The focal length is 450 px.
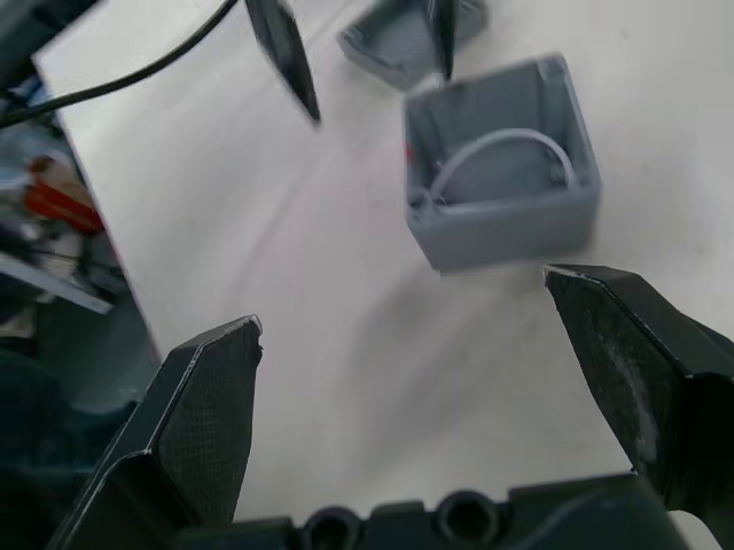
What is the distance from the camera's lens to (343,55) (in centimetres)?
30.2

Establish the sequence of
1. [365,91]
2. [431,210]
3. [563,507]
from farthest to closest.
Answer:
1. [365,91]
2. [431,210]
3. [563,507]

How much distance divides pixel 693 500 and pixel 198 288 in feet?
0.760

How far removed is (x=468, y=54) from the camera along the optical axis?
0.272 metres

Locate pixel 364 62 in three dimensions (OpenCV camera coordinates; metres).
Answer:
(-0.002, -0.135, 0.288)

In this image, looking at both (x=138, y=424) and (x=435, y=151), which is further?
(x=435, y=151)

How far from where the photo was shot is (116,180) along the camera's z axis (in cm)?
32.3

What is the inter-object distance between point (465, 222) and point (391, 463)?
94 millimetres

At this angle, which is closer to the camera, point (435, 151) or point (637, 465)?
point (637, 465)

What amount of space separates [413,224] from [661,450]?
4.63 inches

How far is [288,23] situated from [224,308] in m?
0.137

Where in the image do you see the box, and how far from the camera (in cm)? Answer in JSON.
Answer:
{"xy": [505, 172], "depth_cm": 18.3}

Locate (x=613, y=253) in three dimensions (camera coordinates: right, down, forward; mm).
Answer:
(101, -7, 183)

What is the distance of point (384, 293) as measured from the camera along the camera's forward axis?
0.664ft

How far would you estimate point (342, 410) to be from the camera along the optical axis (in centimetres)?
18.3

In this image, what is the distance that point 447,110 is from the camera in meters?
0.194

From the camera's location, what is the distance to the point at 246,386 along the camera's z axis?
0.311 ft

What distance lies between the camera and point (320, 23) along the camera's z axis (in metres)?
0.327
